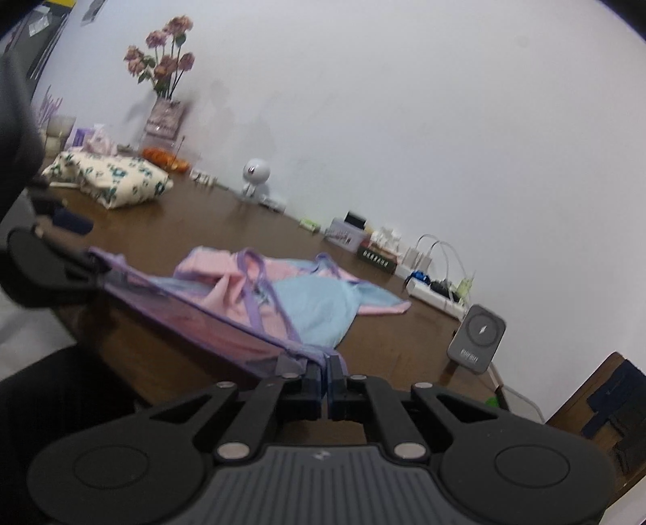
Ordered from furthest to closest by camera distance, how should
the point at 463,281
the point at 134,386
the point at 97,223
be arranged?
the point at 463,281
the point at 97,223
the point at 134,386

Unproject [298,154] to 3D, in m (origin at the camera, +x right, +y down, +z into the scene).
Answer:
(-0.078, -0.433, 0.877)

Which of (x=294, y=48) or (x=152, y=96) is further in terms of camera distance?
(x=152, y=96)

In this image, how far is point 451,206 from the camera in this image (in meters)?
0.79

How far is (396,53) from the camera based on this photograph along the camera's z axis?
70.7 centimetres

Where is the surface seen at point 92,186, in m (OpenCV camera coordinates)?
(-0.380, -0.173, 0.360)

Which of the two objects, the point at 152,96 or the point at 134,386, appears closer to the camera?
the point at 134,386

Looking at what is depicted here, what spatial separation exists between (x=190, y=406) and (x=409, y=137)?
35.52 inches

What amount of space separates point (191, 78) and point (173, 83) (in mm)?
93

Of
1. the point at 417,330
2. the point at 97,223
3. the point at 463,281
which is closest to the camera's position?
the point at 97,223

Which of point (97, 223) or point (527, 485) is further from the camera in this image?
point (97, 223)

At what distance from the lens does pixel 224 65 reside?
84.8cm

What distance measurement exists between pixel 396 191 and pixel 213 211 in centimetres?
52.3

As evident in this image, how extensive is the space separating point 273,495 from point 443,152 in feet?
3.00

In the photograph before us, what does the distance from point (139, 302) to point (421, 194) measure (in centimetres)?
79.8

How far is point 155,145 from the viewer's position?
87.6cm

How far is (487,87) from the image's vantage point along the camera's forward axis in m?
0.66

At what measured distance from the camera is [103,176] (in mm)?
351

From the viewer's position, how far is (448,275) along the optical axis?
0.84 m

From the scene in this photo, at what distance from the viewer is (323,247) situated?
71.2cm

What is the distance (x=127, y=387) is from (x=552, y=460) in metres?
0.21

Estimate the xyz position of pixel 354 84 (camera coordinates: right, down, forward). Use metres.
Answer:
(0.097, -0.648, 0.771)

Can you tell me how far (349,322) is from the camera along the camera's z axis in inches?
14.41
